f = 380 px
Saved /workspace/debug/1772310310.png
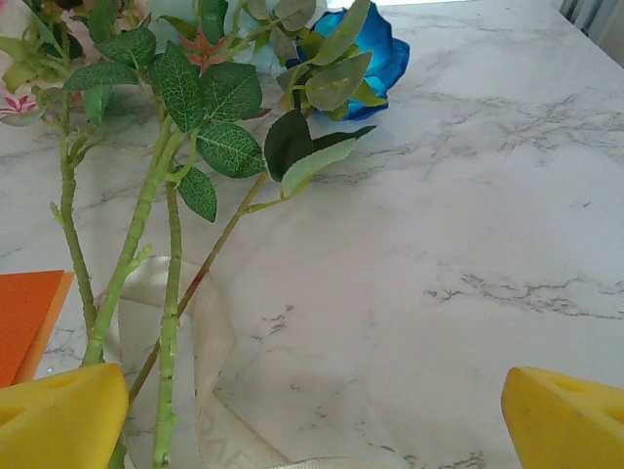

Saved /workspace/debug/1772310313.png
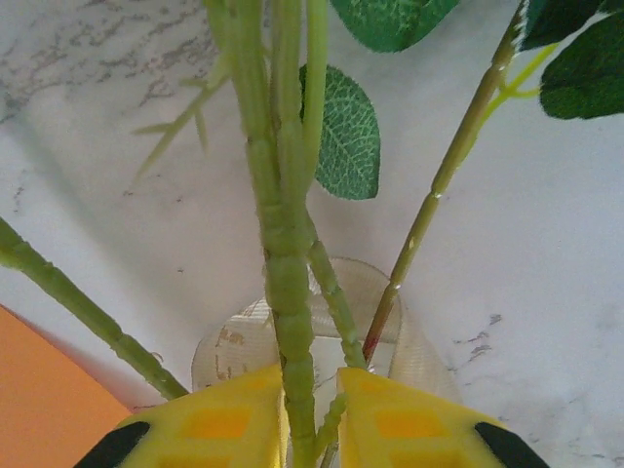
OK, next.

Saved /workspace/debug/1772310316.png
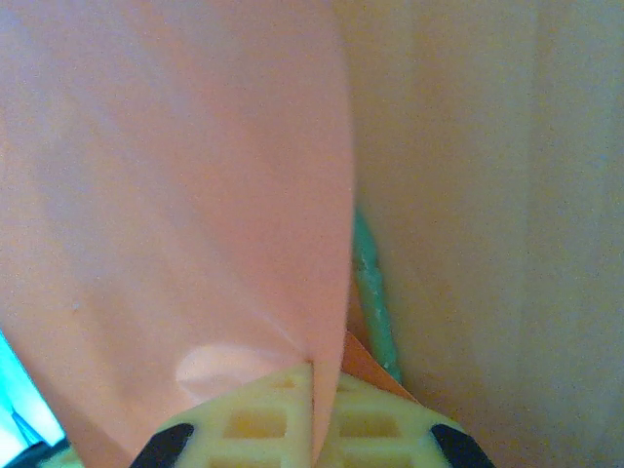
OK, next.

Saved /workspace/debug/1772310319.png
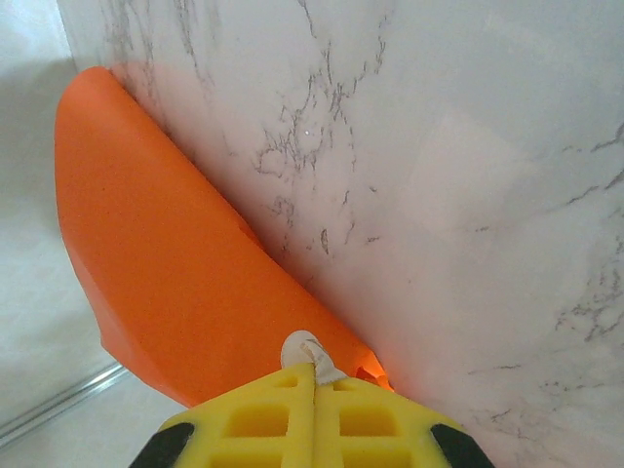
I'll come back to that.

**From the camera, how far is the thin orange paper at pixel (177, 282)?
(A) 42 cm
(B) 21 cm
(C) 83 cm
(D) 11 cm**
(B)

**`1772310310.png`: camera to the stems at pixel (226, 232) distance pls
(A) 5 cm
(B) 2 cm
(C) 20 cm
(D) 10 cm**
(C)

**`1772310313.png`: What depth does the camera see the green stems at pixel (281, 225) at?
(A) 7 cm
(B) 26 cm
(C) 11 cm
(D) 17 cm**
(A)

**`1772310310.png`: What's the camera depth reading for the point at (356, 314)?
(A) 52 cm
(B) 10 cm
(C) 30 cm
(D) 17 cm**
(D)

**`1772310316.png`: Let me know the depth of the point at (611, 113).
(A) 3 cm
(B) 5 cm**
(B)

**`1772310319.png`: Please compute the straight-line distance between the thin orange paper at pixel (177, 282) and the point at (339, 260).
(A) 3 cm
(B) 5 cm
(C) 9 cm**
(C)

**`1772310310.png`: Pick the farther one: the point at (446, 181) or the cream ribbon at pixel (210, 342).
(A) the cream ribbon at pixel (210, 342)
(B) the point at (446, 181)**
(B)

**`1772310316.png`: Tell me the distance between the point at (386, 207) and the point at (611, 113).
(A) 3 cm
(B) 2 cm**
(A)

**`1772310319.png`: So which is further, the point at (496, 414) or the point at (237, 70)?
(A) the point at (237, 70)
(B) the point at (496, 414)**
(A)

